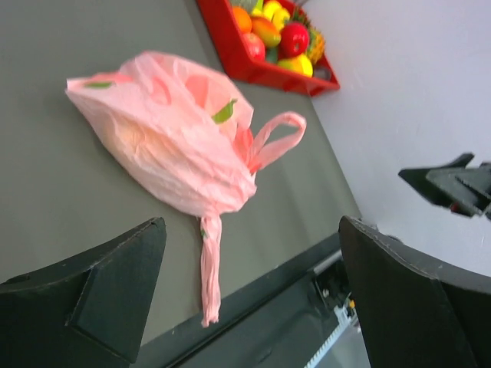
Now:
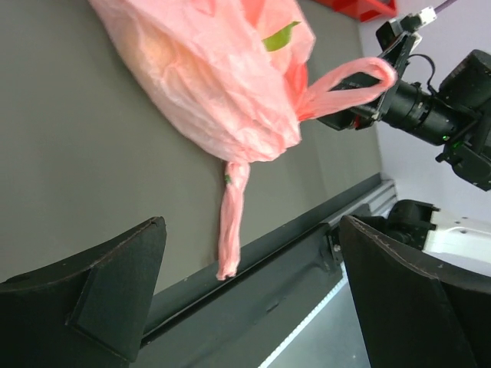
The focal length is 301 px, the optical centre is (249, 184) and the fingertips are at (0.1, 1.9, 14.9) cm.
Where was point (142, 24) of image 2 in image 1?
[115, 116]
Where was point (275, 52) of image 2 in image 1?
[223, 124]
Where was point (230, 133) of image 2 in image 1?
[195, 190]
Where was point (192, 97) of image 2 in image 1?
[160, 165]
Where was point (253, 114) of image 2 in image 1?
[211, 172]
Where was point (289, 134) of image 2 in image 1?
[245, 184]
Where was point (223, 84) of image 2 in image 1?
[182, 151]
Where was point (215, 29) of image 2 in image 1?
[171, 112]
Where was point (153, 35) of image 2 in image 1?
[124, 124]
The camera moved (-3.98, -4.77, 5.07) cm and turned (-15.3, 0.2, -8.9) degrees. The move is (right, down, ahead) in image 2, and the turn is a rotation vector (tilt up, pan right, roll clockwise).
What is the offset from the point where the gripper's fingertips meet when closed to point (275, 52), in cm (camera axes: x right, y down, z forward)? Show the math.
Match in image 1: (223, 124)
Lens distortion: small
Corrected for the turn = (223, 124) rotated by (15.3, -0.2, 8.9) degrees = (237, 30)
Shift in x = 237 - 275 = -38 px
Pixels from centre = 237 - 249 = -12 px
Depth = (focal length * move right - pixels from centre * move ahead) / shift = (301 * (-3.98) - (-12) * 5.07) / (-38) = (-1197.98 - (-60.84)) / (-38) = -1137.14 / (-38) = 29.9 cm
Right of the camera = (x - centre x) * depth / focal length = (275 - 249) * 29.9 / 301 = 2.6 cm
Down from the camera = (y - centre y) * depth / focal length = (52 - 184) * 29.9 / 301 = -13.1 cm
From the fingertips = (right, down, depth) - fingertips = (2.6, -13.1, 29.9) - (0.1, 1.9, 14.9) = (2.5, -15.0, 15.0) cm
Between the fingers? no
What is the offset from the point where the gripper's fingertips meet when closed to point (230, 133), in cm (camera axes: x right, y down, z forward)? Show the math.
Match in image 1: (195, 190)
Lens distortion: small
Corrected for the turn = (195, 190) rotated by (15.3, -0.2, 8.9) degrees = (198, 99)
Shift in y = 99 - 133 = -34 px
Pixels from centre = 99 - 184 = -85 px
Depth = (focal length * move down - pixels from centre * move ahead) / shift = (301 * (-4.77) - (-85) * 5.07) / (-34) = (-1435.77 - (-430.95)) / (-34) = -1004.82 / (-34) = 29.6 cm
Right of the camera = (x - centre x) * depth / focal length = (230 - 249) * 29.6 / 301 = -1.9 cm
Down from the camera = (y - centre y) * depth / focal length = (133 - 184) * 29.6 / 301 = -5.0 cm
From the fingertips = (right, down, depth) - fingertips = (-1.9, -5.0, 29.6) - (0.1, 1.9, 14.9) = (-2.0, -6.9, 14.7) cm
Between the fingers? no
